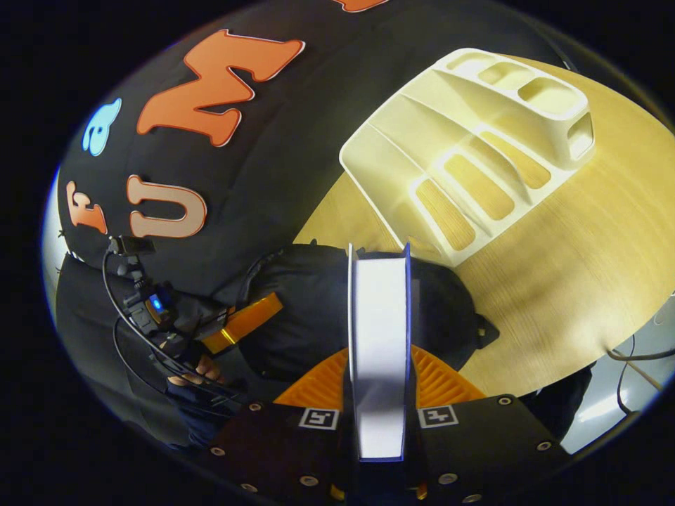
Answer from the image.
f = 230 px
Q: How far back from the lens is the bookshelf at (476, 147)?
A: 32 cm
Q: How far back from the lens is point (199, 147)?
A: 44 cm
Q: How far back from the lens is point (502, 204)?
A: 28 cm
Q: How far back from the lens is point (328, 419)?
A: 6 cm
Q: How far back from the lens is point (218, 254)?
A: 84 cm
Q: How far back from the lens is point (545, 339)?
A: 18 cm
